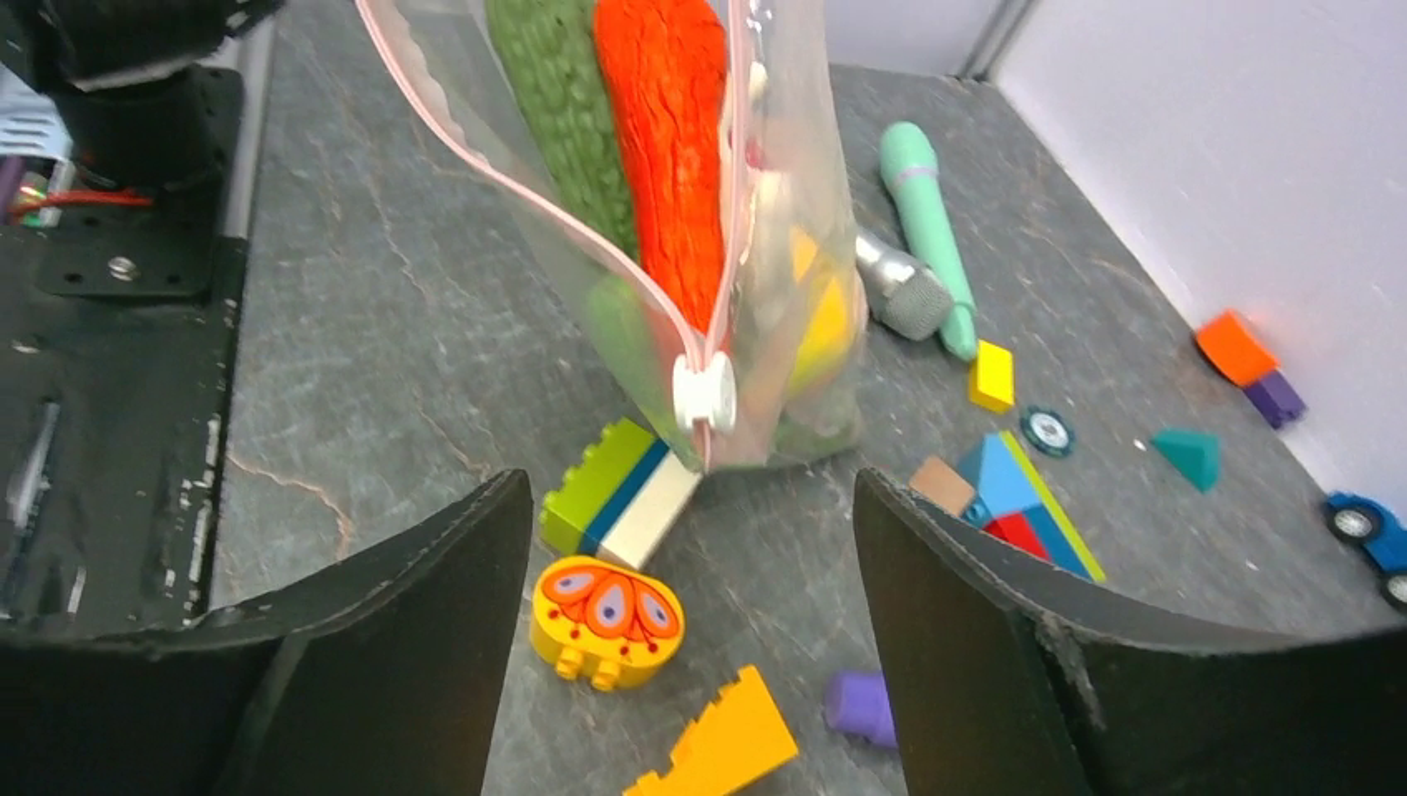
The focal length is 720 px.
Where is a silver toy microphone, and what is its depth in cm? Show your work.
Location: (911, 299)
Endpoints: (874, 316), (913, 258)
Size in pixels = √((913 - 874)² + (316 - 258)²) = 70 px
Physical size ≈ 4.4 cm
Distance from the camera = focal length × physical size / size in pixels = 720 × 4.4 / 70 = 45.3 cm
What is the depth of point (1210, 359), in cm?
57.9
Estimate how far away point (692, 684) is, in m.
0.318
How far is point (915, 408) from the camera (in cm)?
45.7
